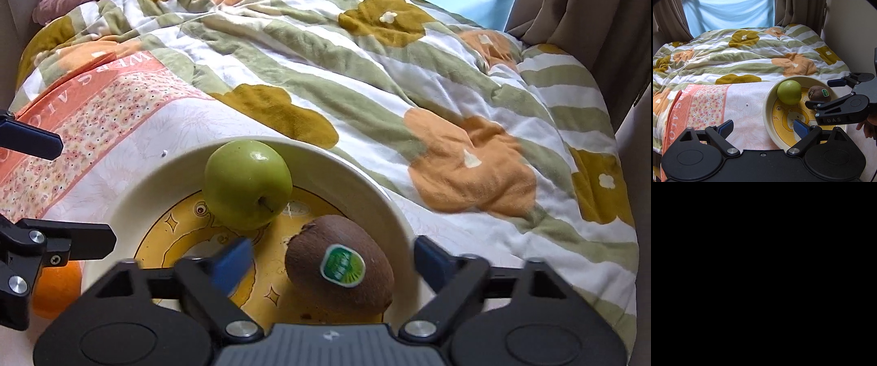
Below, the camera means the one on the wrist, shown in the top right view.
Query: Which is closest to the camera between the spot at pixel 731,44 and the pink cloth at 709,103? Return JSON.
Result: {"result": "pink cloth at 709,103"}
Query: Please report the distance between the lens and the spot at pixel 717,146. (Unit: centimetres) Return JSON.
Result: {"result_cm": 6.7}
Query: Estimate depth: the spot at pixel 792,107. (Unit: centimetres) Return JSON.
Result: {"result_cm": 23.3}
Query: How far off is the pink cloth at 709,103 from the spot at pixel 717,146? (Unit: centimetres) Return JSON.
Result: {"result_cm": 21.1}
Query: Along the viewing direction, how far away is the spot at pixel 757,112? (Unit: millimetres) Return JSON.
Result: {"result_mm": 235}
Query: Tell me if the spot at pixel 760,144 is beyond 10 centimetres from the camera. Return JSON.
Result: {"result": true}
